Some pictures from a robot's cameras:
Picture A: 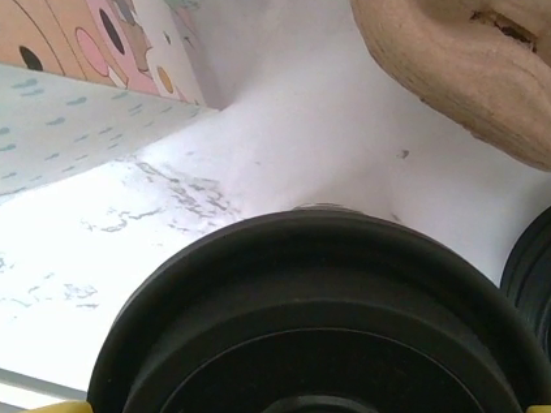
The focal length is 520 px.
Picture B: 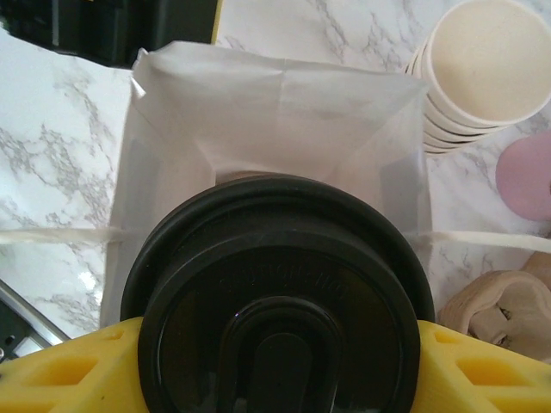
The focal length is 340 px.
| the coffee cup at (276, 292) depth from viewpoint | 75 millimeters |
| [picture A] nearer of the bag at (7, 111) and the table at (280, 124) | the bag |
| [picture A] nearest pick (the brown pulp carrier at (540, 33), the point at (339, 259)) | the point at (339, 259) |
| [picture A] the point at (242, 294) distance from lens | 80 millimeters |
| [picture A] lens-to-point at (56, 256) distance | 211 millimeters |
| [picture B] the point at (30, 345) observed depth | 355 millimeters |
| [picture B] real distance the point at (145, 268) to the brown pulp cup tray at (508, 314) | 404 millimeters |
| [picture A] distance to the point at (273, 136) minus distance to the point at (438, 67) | 87 millimeters |
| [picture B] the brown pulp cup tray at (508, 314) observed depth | 361 millimeters |
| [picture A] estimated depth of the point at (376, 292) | 77 millimeters |
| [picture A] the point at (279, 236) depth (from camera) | 87 millimeters |
